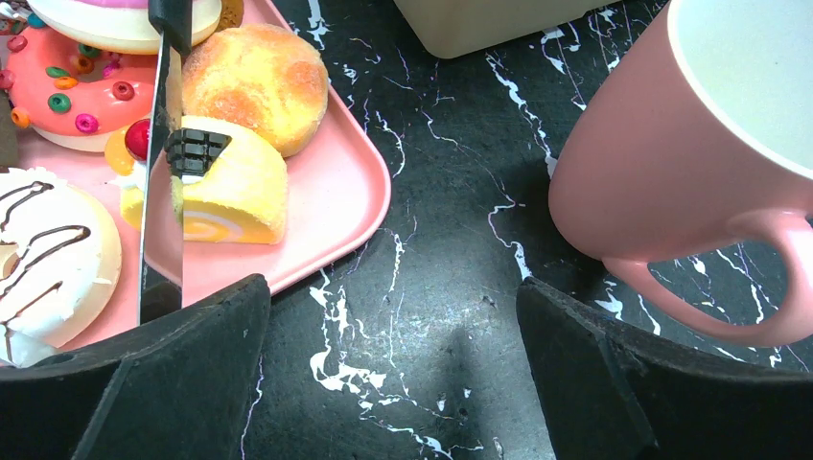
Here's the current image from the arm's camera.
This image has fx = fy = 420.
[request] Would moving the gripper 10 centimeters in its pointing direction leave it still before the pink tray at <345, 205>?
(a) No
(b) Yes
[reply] (a)
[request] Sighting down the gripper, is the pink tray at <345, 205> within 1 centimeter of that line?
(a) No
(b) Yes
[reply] (a)
